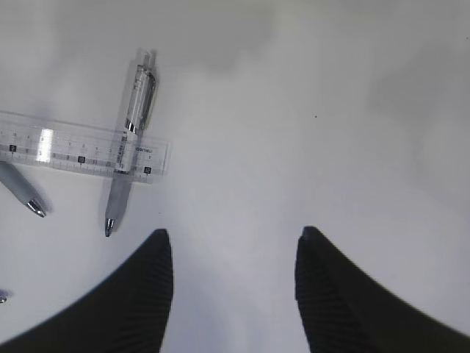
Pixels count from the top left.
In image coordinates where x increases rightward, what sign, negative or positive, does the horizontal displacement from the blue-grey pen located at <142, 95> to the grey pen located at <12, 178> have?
negative
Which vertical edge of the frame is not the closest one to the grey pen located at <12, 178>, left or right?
right
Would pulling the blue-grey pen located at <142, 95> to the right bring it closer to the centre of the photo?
yes
